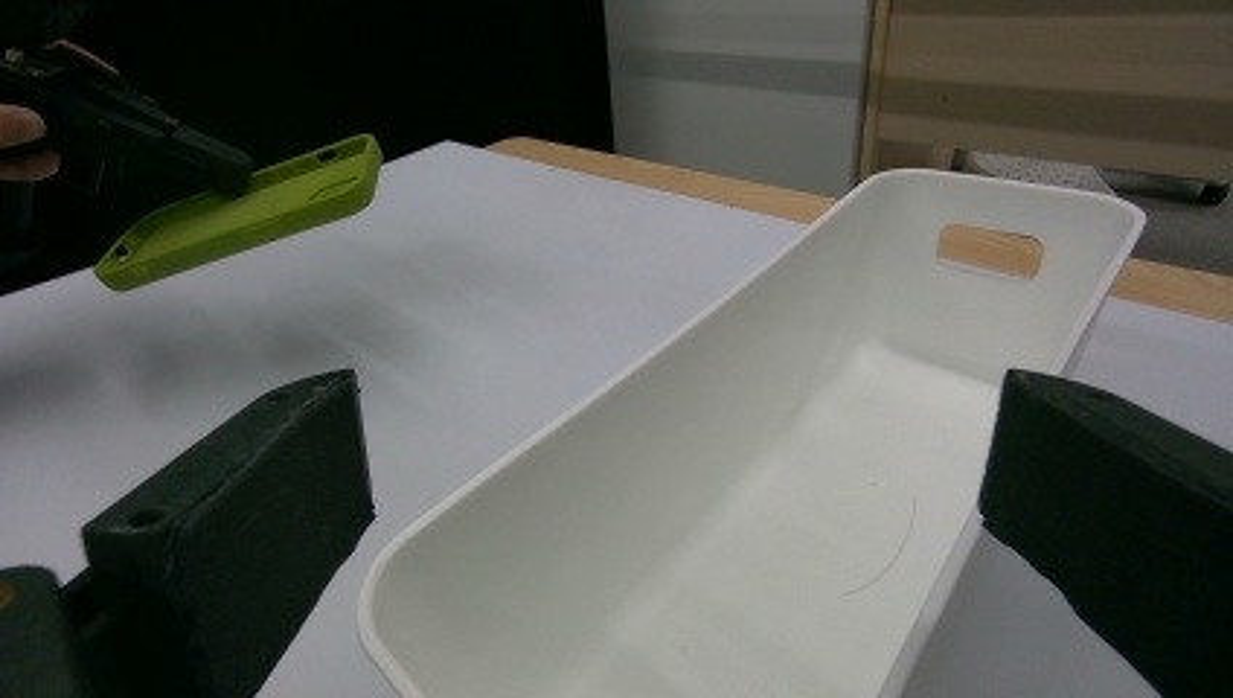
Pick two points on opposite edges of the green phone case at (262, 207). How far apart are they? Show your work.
Actual size ~ 15.5 cm
Opposite edges: (94, 268), (378, 166)
Apparent size = sqrt((378 - 94)**2 + (268 - 166)**2) = 302 px
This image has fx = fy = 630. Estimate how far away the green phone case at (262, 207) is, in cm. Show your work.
Depth = focal length * actual size / apparent size = 630 * 15.5 / 302 = 32.3 cm
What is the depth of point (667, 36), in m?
1.548
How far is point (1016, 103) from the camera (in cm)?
124.4
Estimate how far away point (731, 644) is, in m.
0.207
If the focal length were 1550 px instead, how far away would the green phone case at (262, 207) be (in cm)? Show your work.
Depth = focal length * actual size / apparent size = 1550 * 15.5 / 302 = 79.6 cm
